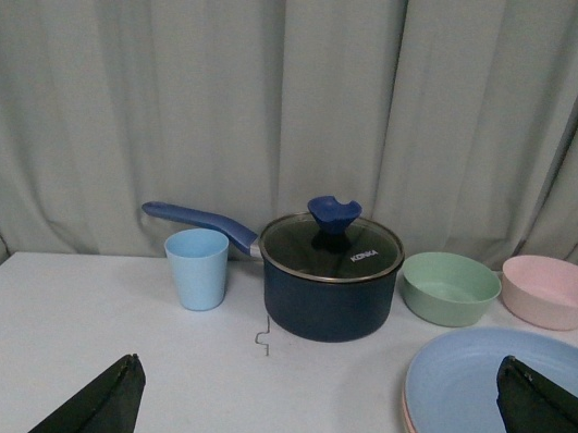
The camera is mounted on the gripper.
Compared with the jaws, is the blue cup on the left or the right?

left

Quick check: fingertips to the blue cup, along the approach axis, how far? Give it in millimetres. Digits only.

369

